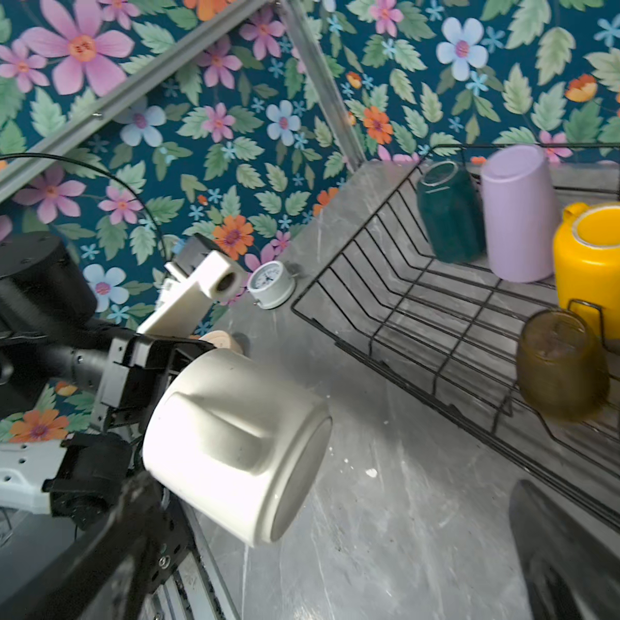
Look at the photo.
**Question:** Camera-wise, the lilac tumbler seen at [522, 207] or the dish rack seen at [425, 319], which is closer?
**Answer:** The lilac tumbler.

**Question:** From the image, estimate how long the lilac tumbler seen at [522, 207] really is. Roughly is fine.
**Answer:** 14 centimeters.

**Question:** how far between the white mug seen at [239, 429] and the lilac tumbler seen at [522, 207]
Roughly is fine.
**Answer:** 34 centimeters.

**Question:** Quick check: width of the white mug seen at [239, 429]? Roughly is fine.
**Answer:** 10 centimeters.

**Question:** Please report the distance between the lens and the white mug seen at [239, 429]. Roughly is fine.
**Answer:** 17 centimeters.

